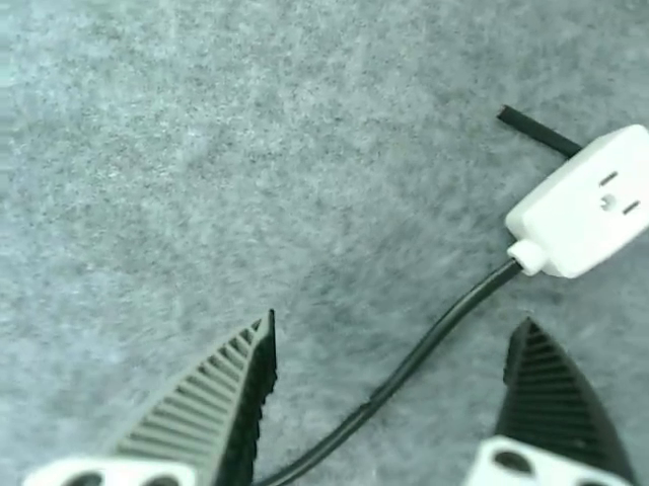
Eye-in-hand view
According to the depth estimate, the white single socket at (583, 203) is 16 cm from the camera.
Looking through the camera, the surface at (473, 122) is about 18 cm away.
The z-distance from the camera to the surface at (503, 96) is 18 cm.
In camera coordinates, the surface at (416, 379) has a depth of 19 cm.
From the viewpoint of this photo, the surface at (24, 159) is 17 cm away.
